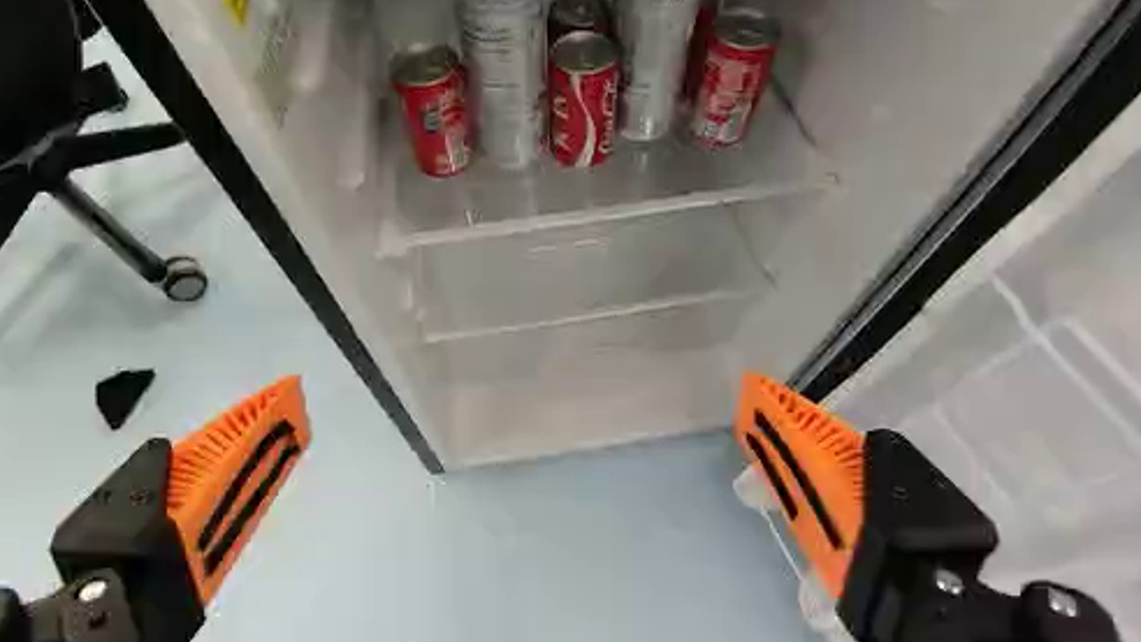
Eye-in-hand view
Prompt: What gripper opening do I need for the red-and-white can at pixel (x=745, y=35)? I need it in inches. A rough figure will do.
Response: That'd be about 2 in.

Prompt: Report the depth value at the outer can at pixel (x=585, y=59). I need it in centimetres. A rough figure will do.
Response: Approximately 43 cm.

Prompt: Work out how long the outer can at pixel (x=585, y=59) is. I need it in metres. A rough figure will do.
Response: Around 0.11 m long.

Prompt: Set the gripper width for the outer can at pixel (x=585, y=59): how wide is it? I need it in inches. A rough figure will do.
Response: Close to 2 in.

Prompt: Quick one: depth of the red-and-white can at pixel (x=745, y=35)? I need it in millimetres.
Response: 440 mm, roughly.

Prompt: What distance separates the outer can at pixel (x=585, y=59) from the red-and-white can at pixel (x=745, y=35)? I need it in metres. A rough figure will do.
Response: Estimated: 0.13 m.

